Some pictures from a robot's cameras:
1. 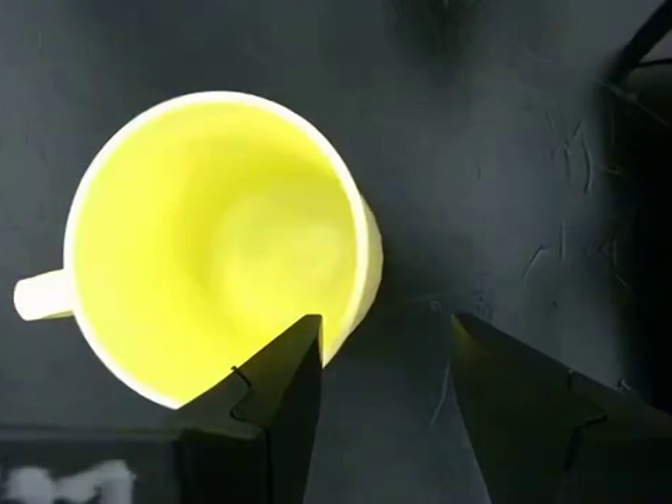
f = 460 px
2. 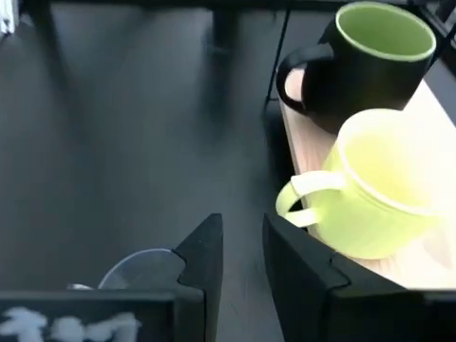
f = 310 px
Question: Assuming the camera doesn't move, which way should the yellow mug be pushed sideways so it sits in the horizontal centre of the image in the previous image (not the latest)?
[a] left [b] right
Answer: b

